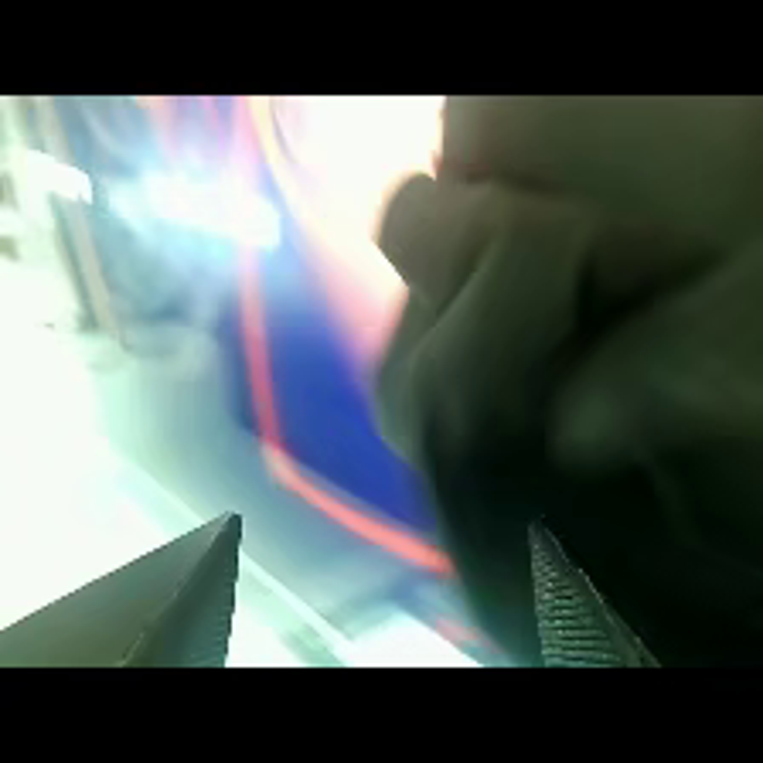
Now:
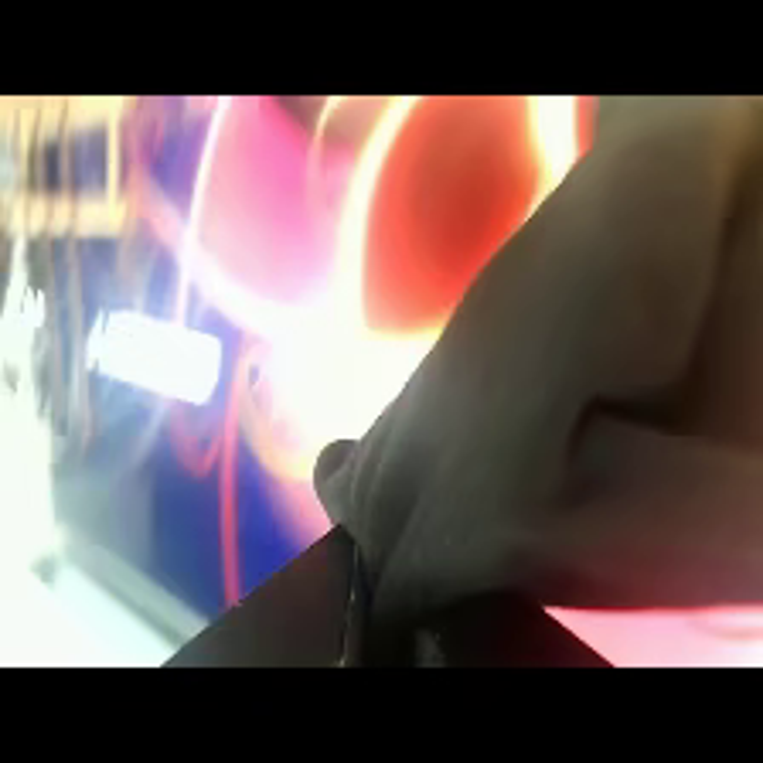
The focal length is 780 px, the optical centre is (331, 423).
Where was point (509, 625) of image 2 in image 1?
on the gripper
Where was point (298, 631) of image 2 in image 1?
on the gripper
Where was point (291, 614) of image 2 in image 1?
on the gripper
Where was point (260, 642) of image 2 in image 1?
on the gripper
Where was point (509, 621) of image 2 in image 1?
on the gripper
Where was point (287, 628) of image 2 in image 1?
on the gripper
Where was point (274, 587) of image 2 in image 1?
on the gripper
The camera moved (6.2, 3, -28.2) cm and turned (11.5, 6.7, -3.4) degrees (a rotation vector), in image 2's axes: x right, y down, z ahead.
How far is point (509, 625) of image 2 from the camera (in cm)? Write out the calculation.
In image 1: it moves with the camera, so can't triangulate
Depth by eye ≈ 11.1 cm
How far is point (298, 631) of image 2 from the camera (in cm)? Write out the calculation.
In image 1: it moves with the camera, so can't triangulate
Depth by eye ≈ 10.7 cm
